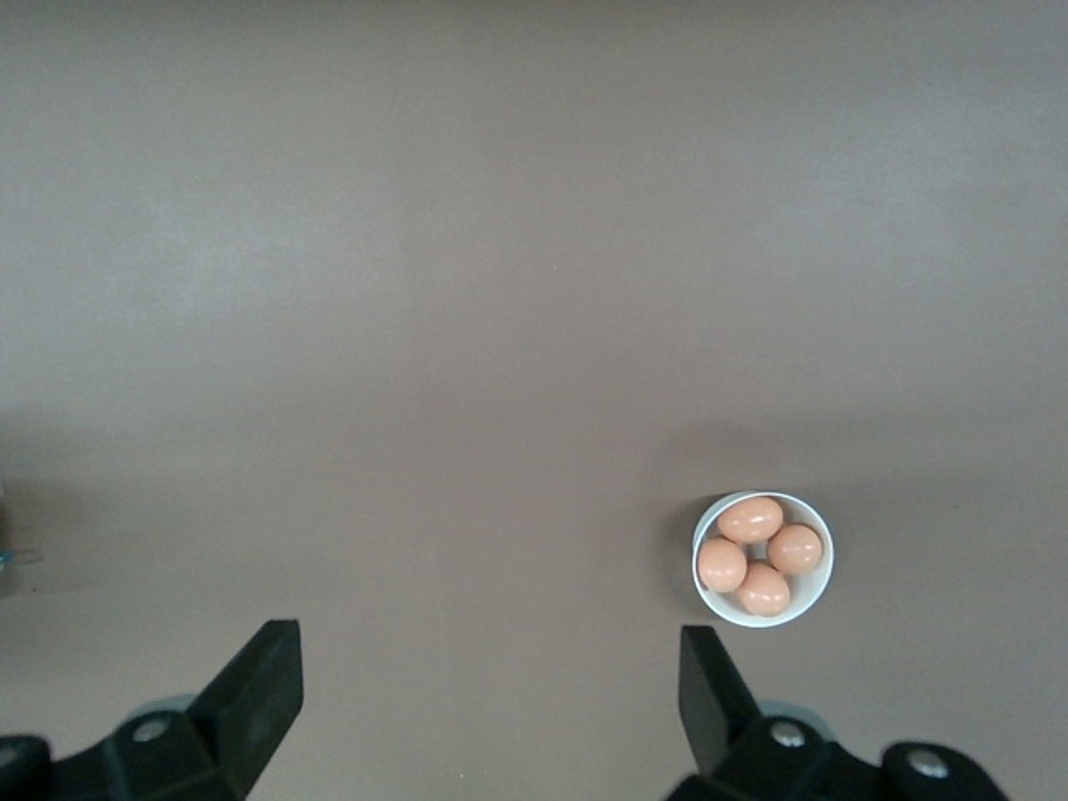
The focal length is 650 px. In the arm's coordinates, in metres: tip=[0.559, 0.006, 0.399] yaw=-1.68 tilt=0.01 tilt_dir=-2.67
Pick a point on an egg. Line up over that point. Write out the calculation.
Egg: pixel (721, 559)
Going straight down, the gripper lands at: (519, 416)
Offset right in the picture ≈ 0.165 m
Offset up in the picture ≈ -0.114 m
Picture right, in the arm's axes = (cos(yaw), sin(yaw)) = (cos(-1.68), sin(-1.68)) = (-0.109, -0.994)
Picture up, in the arm's axes = (-sin(yaw), cos(yaw)) = (0.994, -0.109)
Move = offset right × picture right + offset up × picture up = 0.165 × (-0.109, -0.994) + (-0.114) × (0.994, -0.109) = (-0.131, -0.152) m
Goal = tip + move = (0.559, 0.006) + (-0.131, -0.152) = (0.428, -0.146) m
Length of the move = √((-0.131)² + (-0.152)²) = 0.201 m
Already lined up (within 0.02 m)? 0.201 ≥ 0.02, so no
